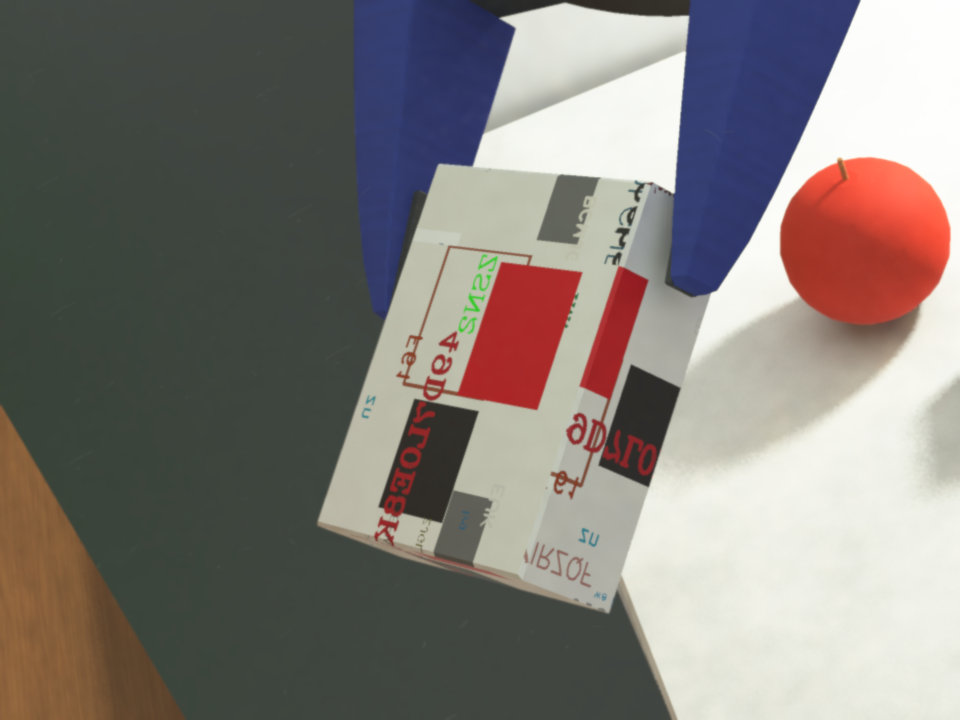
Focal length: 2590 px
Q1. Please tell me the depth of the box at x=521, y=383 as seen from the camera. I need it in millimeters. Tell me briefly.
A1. Roughly 506mm.

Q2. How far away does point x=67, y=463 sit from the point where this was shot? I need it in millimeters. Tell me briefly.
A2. About 2870mm from the camera.

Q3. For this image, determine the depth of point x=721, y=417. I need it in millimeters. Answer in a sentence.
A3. It's 1050mm away.

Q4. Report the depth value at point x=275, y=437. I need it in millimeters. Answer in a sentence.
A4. It's roughly 2777mm from the lens.

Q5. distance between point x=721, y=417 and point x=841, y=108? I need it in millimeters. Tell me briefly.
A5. Straight line: 209mm.

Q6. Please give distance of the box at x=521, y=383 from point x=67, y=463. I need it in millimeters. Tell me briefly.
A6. Just about 2412mm.

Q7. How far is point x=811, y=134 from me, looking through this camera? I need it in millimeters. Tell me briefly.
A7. Somewhere near 1182mm.

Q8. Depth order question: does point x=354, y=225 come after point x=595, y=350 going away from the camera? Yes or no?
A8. Yes

